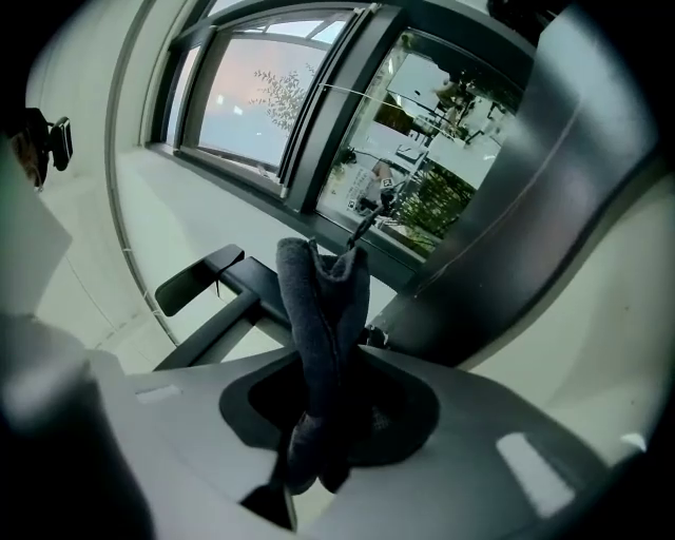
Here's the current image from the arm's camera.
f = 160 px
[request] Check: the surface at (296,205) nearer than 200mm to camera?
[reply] no
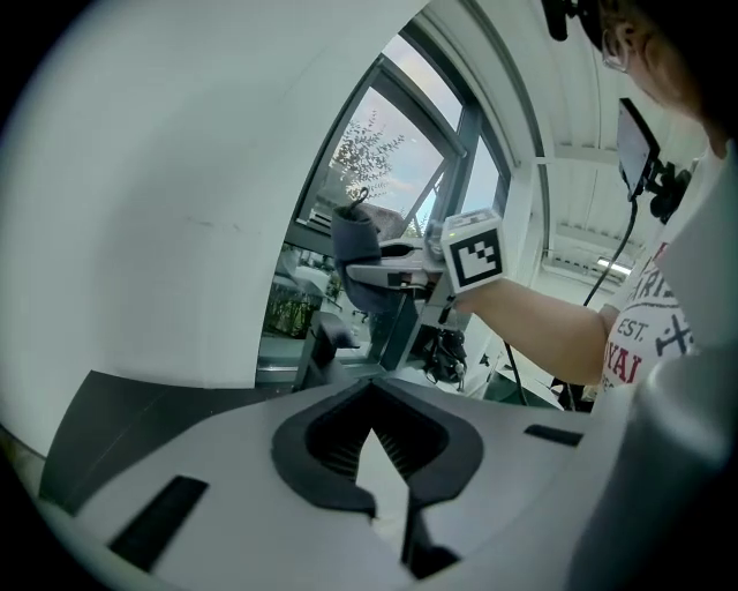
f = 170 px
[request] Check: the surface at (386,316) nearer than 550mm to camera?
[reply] no
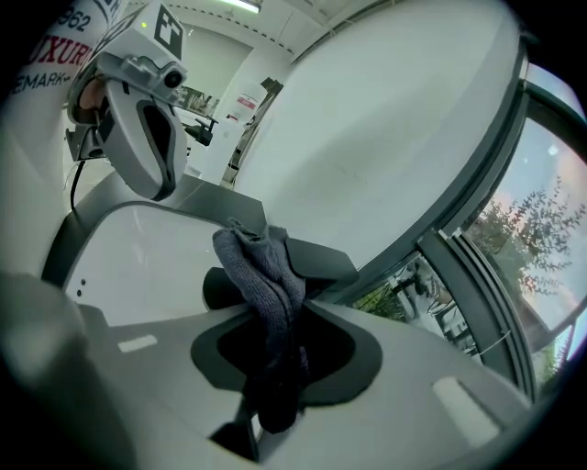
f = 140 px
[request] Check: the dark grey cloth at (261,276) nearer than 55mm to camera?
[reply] no
